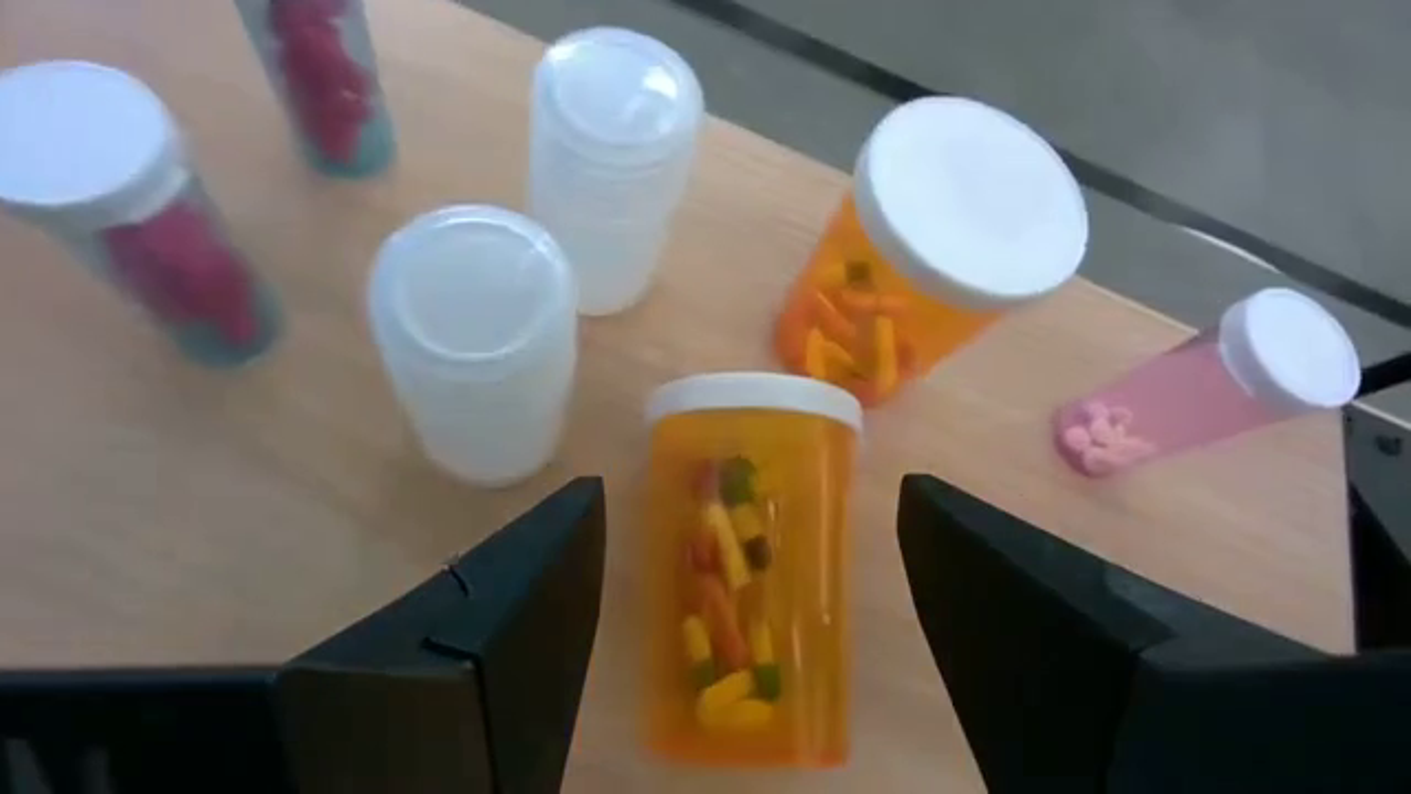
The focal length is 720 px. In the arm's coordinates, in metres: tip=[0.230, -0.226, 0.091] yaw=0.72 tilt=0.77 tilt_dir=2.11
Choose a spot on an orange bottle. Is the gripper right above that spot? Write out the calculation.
Orange bottle: pixel (953, 241)
Going straight down, the gripper lands at: (704, 568)
Error right in the picture ≈ 0.032 m
Error up in the picture ≈ 0.047 m
Picture right, in the arm's axes = (cos(yaw), sin(yaw)) = (cos(0.72), sin(0.72)) = (0.752, 0.659)
Picture up, in the arm's axes = (-sin(yaw), cos(yaw)) = (-0.659, 0.752)
Move = error right · picture right + error up · picture up = 0.032 · (0.752, 0.659) + 0.047 · (-0.659, 0.752) = (-0.007, 0.056) m
Goal = tip + move = (0.230, -0.226) + (-0.007, 0.056) = (0.223, -0.170) m
Length of the move = √((-0.007)² + 0.056²) = 0.056 m
Lined up (within 0.02 m)? 0.056 ≥ 0.02, so no
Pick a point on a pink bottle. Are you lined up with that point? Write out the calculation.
Pink bottle: pixel (1266, 367)
Going straight down, the gripper lands at: (704, 568)
Error right in the picture ≈ 0.100 m
Error up in the picture ≈ 0.032 m
Picture right, in the arm's axes = (cos(yaw), sin(yaw)) = (cos(0.72), sin(0.72)) = (0.752, 0.659)
Picture up, in the arm's axes = (-sin(yaw), cos(yaw)) = (-0.659, 0.752)
Move = error right · picture right + error up · picture up = 0.100 · (0.752, 0.659) + 0.032 · (-0.659, 0.752) = (0.054, 0.090) m
Goal = tip + move = (0.230, -0.226) + (0.054, 0.090) = (0.284, -0.136) m
Length of the move = √(0.054² + 0.090²) = 0.105 m
Lined up (within 0.02 m)? 0.105 ≥ 0.02, so no
